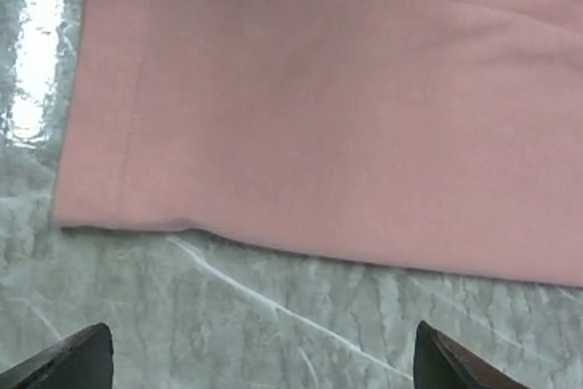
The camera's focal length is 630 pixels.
is the pink fabric @ (x=349, y=71) sitting to the left of the fingers? (Y/N) -> N.
Quick check: if the gripper pushes 3 inches straight ahead, do the fingertips stop short of the pink fabric @ (x=349, y=71)? (Y/N) -> Y.
